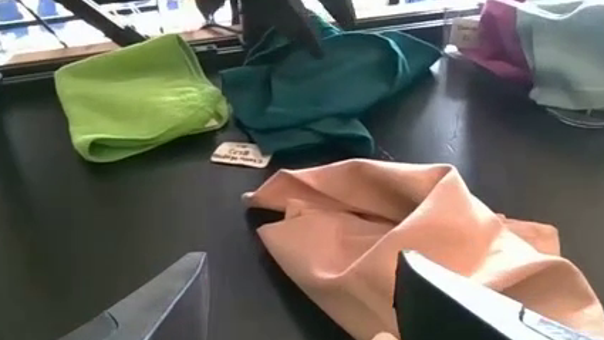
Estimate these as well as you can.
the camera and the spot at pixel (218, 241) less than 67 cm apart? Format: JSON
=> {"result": true}
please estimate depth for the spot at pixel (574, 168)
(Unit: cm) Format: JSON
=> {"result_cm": 36.6}
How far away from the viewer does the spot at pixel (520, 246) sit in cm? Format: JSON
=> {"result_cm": 23.2}
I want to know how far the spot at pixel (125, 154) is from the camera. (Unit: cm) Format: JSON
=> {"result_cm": 38.9}
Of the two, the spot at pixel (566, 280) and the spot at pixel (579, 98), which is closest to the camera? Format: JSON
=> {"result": "spot at pixel (566, 280)"}
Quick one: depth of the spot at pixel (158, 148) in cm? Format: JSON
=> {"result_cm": 40.5}
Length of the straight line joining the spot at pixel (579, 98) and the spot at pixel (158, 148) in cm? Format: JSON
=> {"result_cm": 37.1}
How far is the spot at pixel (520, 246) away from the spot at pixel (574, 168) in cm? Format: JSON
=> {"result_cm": 17.1}
